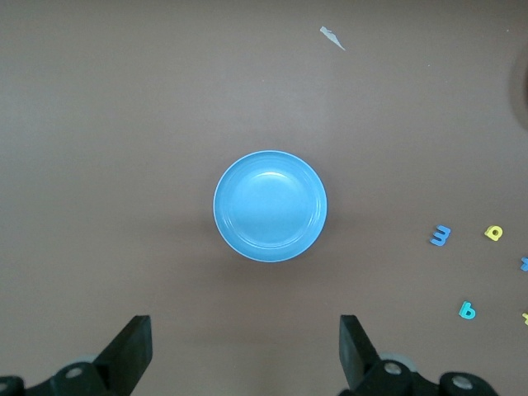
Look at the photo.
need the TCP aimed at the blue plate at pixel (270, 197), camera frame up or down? Head up to aim at the blue plate at pixel (270, 197).
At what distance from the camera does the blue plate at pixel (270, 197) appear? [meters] 0.575 m.
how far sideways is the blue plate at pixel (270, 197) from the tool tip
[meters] Roughly 0.016 m to the right for the blue plate at pixel (270, 197).
